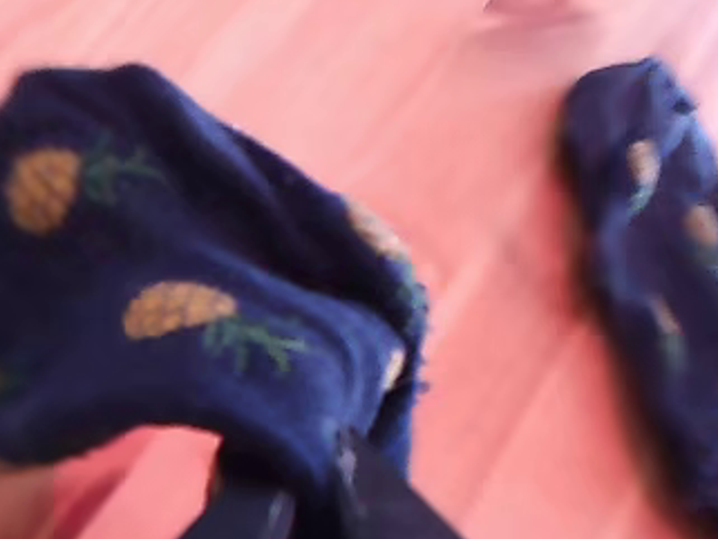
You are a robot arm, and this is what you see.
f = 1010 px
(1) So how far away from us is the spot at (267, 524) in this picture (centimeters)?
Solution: approximately 10.3 cm
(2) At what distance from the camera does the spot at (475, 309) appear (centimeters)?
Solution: approximately 33.0 cm
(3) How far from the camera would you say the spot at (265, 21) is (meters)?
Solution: approximately 0.308 m
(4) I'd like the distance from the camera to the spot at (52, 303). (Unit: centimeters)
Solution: approximately 14.3 cm
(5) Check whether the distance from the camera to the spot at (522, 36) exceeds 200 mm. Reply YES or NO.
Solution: YES
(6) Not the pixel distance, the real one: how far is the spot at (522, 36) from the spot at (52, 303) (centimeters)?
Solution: approximately 25.6 cm
